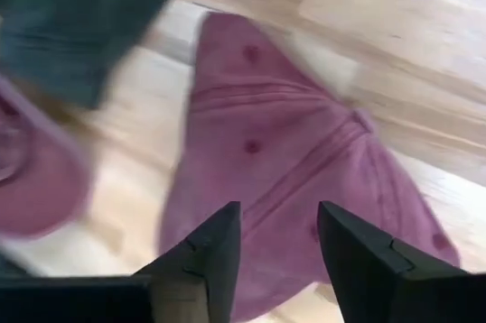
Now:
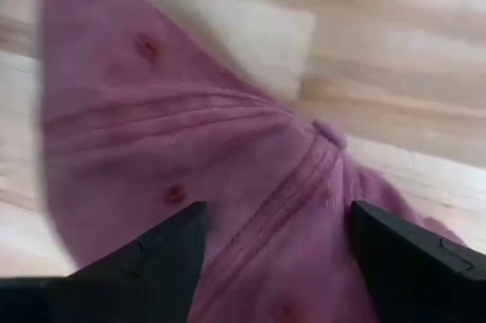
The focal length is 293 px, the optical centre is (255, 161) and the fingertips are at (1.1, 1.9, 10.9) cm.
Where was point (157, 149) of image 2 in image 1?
[246, 112]
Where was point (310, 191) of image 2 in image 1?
[339, 151]
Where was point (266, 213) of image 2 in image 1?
[307, 163]
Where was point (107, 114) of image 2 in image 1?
[221, 90]
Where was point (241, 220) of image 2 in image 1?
[289, 166]
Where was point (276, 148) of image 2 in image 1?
[319, 120]
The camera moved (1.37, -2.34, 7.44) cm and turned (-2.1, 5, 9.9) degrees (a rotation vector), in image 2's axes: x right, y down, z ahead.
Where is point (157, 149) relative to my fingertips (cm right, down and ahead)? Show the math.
Match in image 1: (246, 112)
Lens distortion: small
With the camera's turn undone = (246, 112) rotated by (2.1, -5, -9.9) degrees = (211, 105)
Parallax in x = 211 - 157 = 54 px
Pixels from centre = 211 - 255 = -44 px
Depth = (focal length · move right - pixels from centre · move ahead) / parallax = (293 · 1.37 - (-44) · 7.44) / 54 = (401.41 - (-327.36)) / 54 = 728.77 / 54 = 13.5 cm
Right of the camera = (x - centre x) · depth / focal length = (157 - 255) · 13.5 / 293 = -4.5 cm
Down from the camera = (y - centre y) · depth / focal length = (149 - 161) · 13.5 / 293 = -0.6 cm
From the fingertips = (right, down, depth) - fingertips = (-4.5, -0.6, 13.5) - (1.1, 1.9, 10.9) = (-5.6, -2.5, 2.6) cm
Between the fingers? no
